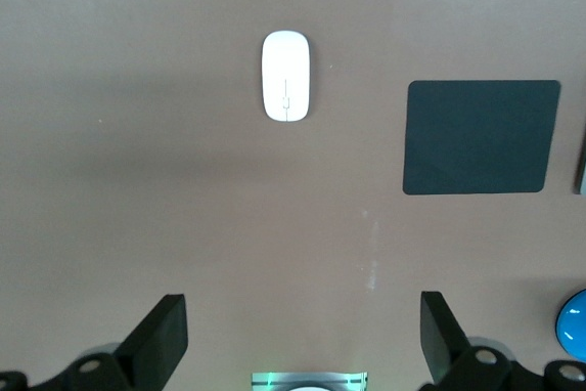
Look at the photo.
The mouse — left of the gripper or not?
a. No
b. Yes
b
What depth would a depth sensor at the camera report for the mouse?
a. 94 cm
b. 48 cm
b
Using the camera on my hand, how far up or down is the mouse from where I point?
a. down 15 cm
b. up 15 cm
b
